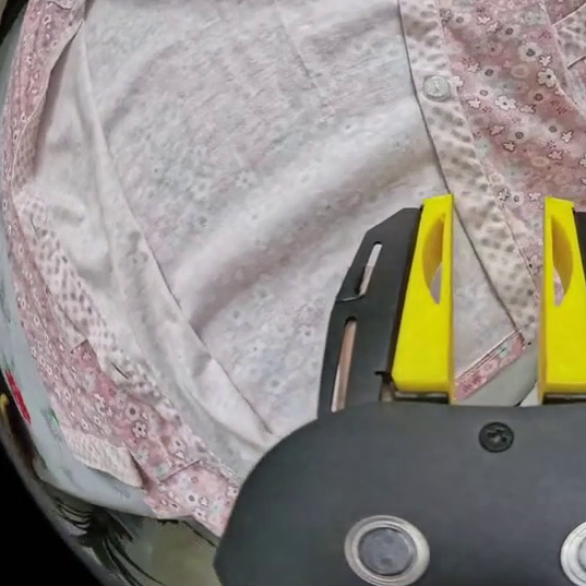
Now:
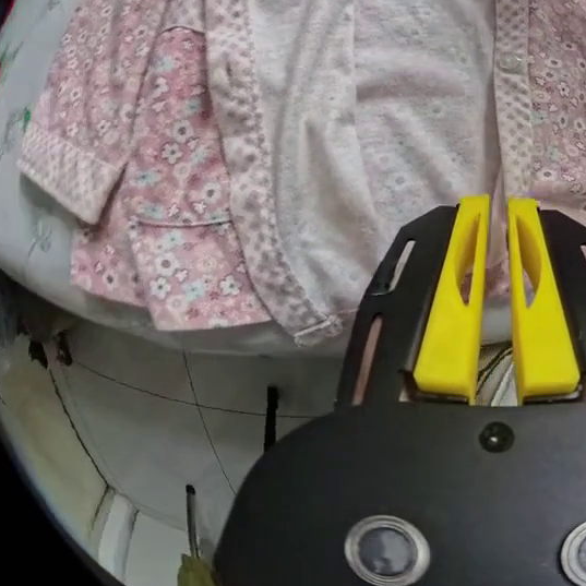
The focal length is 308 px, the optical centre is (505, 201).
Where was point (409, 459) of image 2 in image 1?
on the gripper
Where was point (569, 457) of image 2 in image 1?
on the gripper
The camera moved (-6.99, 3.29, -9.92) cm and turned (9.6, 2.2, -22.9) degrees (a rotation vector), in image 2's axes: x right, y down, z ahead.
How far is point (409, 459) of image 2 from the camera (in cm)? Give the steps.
Match in image 1: it moves with the camera, so can't triangulate
Depth ≈ 4.2 cm
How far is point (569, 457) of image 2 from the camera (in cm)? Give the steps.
Match in image 1: it moves with the camera, so can't triangulate
Depth ≈ 4.3 cm
